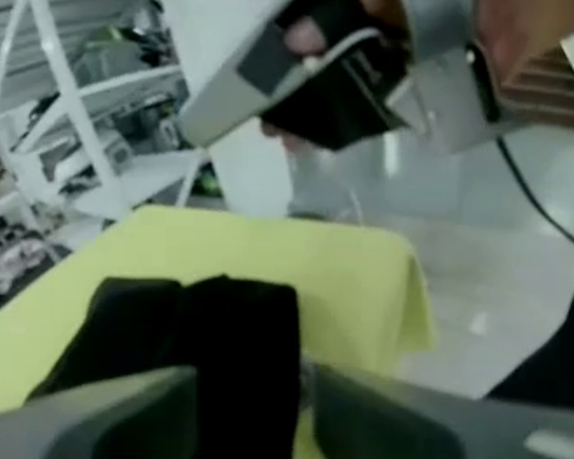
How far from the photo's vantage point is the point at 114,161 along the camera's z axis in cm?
121.0

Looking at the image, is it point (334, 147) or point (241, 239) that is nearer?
point (334, 147)

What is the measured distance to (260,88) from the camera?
99mm

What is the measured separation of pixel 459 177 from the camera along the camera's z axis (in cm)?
90.0

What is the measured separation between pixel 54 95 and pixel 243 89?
6.673 ft

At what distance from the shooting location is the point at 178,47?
32.31 inches

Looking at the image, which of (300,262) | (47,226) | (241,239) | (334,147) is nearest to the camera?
(334,147)

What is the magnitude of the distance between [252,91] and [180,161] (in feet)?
4.052

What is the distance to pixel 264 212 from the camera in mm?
1197

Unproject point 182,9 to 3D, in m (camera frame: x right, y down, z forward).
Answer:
(-0.342, -0.783, 0.725)

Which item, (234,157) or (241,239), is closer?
(241,239)

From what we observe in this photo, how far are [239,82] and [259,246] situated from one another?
0.988 feet

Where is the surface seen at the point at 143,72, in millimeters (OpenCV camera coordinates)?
(-494, -573, 777)

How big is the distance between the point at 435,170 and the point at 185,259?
0.970m

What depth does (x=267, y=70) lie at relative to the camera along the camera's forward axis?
9.6cm

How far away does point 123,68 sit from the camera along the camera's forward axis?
2.593ft

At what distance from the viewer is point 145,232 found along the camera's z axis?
488 millimetres

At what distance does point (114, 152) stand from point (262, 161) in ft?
2.745

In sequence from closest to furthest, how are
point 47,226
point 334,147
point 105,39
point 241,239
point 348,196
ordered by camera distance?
point 334,147, point 241,239, point 105,39, point 348,196, point 47,226

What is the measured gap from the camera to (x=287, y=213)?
127.4cm

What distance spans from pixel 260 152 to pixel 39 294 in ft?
2.977

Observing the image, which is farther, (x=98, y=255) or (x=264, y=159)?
(x=264, y=159)

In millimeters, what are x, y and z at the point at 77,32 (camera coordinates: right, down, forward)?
(-1017, -1028, 901)
